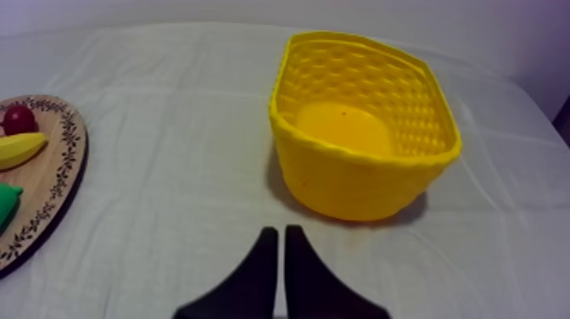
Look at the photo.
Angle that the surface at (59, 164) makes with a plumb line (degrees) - 80°
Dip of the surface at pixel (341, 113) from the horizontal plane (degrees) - 2°
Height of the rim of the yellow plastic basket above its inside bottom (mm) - 100 millimetres
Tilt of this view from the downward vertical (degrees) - 44°
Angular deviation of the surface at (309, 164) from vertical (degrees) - 10°
